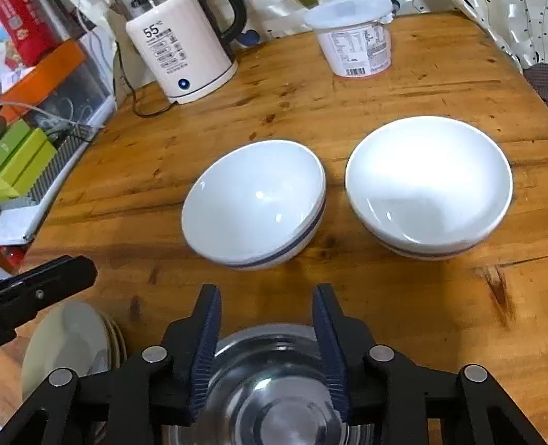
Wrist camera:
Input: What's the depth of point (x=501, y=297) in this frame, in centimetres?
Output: around 17.5 cm
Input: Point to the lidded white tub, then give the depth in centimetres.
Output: (x=355, y=35), 32.0 cm
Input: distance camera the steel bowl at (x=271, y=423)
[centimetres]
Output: around 18.2 cm
